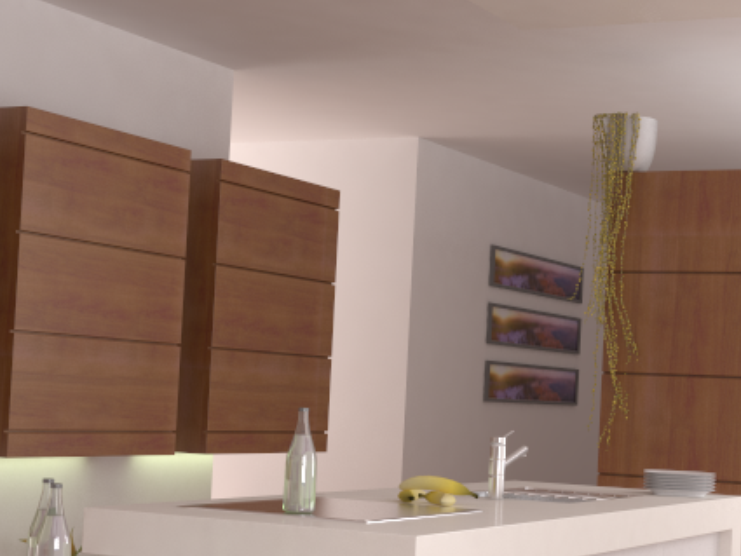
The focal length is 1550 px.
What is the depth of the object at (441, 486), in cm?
393.9
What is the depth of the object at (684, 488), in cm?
487.3
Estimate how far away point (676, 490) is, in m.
4.862
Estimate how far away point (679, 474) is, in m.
4.864
